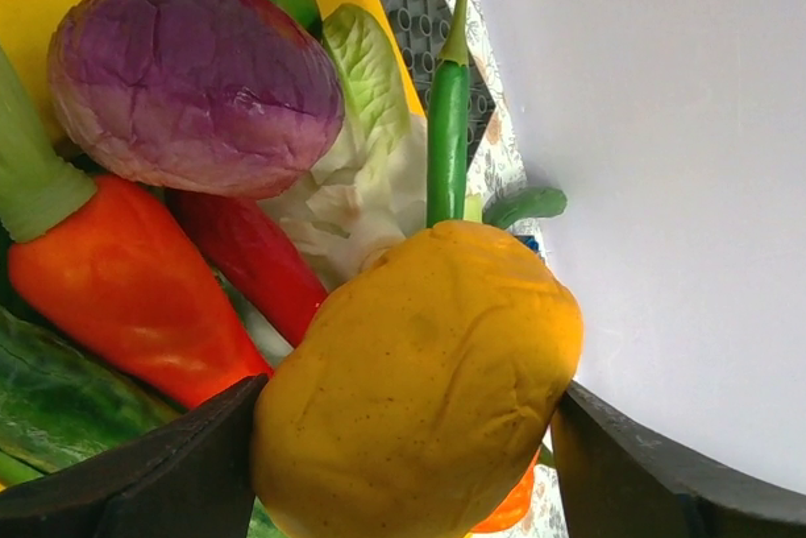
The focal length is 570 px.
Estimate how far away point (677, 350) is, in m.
0.60
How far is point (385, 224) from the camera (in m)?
0.24
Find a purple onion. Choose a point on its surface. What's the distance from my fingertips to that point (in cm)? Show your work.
Where the fingertips would meet: at (406, 390), depth ≈ 14.9 cm
Purple onion: at (196, 91), depth ≈ 13.0 cm
Ahead = object depth − fingertip depth = 13.0 − 14.9 = -1.9 cm
Right of the fingertips ≈ -4.8 cm
Down from the fingertips ≈ -7.1 cm
Distance = √(ahead² + right² + down²) = √((-1.9)² + (-4.8)² + (-7.1)²) = 8.8 cm
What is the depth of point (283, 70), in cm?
13.9
